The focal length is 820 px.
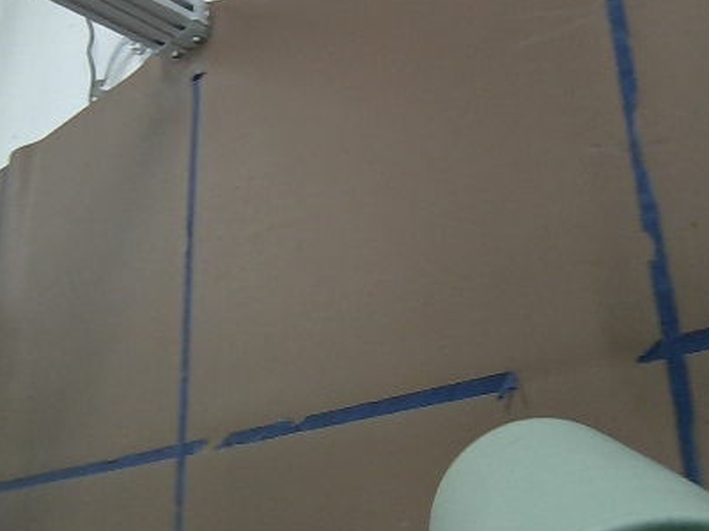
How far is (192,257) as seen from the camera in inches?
27.52

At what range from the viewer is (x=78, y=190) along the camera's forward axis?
2.875 ft

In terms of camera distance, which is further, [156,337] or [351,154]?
[156,337]

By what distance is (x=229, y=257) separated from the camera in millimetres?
661

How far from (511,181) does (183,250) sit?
0.332 meters

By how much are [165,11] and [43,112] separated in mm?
543

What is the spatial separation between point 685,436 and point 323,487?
239 mm

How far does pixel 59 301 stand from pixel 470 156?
20.31 inches

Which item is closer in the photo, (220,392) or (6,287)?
(220,392)

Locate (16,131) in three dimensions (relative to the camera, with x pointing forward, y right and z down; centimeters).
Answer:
(123.8, -50.9, -20.2)

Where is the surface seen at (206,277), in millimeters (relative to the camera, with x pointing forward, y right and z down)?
(678, -122, 9)

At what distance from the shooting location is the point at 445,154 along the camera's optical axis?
52.5cm

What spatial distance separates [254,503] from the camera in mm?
574

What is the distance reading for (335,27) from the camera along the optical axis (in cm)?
63.4

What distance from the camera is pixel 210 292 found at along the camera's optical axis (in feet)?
2.193

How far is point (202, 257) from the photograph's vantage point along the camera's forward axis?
687 mm

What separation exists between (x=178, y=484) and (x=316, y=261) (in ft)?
0.688

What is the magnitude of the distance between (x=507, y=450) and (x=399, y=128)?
36.6 centimetres

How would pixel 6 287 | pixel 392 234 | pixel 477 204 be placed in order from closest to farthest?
pixel 477 204, pixel 392 234, pixel 6 287

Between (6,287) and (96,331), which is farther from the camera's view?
(6,287)

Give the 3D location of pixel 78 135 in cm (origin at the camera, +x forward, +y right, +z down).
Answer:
(90.9, -30.5, -14.5)

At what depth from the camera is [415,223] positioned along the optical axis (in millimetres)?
530

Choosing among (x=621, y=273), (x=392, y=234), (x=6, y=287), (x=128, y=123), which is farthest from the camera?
(x=6, y=287)
